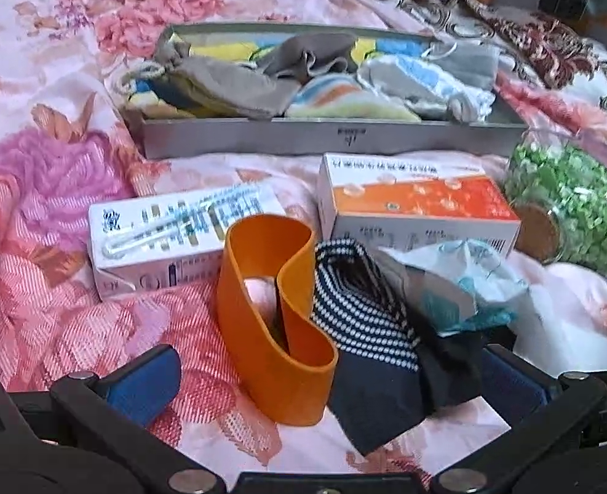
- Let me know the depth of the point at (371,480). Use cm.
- approximately 6.1 cm
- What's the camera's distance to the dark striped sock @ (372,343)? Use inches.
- approximately 8.5 in
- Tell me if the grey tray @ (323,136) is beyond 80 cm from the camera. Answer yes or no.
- no
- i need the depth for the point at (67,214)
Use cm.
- approximately 26.9 cm
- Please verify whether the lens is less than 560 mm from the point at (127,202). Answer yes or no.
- yes
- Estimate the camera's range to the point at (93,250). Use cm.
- approximately 22.2 cm
